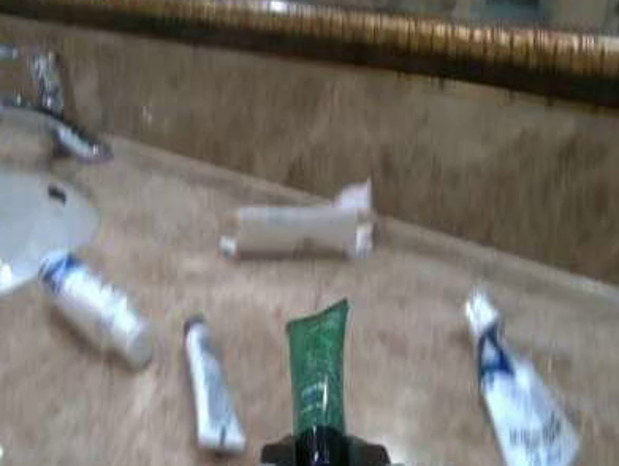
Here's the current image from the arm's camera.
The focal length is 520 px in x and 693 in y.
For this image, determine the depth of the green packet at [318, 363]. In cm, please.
22.6 centimeters, roughly.
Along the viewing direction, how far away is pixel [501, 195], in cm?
I'd estimate 53.3 centimeters.
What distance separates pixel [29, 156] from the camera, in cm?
Depth: 81.1 centimeters.
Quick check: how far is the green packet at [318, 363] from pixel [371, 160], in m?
Approximately 0.395 meters.
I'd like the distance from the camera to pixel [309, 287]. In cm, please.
I'd estimate 50.7 centimeters.
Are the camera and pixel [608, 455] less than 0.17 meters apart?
No.
